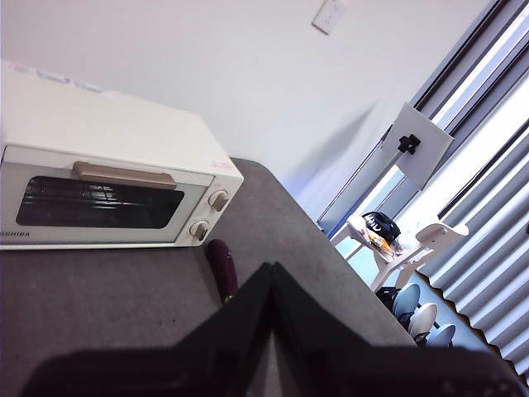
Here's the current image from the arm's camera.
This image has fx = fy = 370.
**Question:** Would moving the gripper 30 inches in its pointing direction leave it still before the oven at (108, 165)? Yes or no?
**Answer:** no

**Question:** If the gripper were to line up with the oven at (108, 165), would it shift left or right?
**Answer:** left

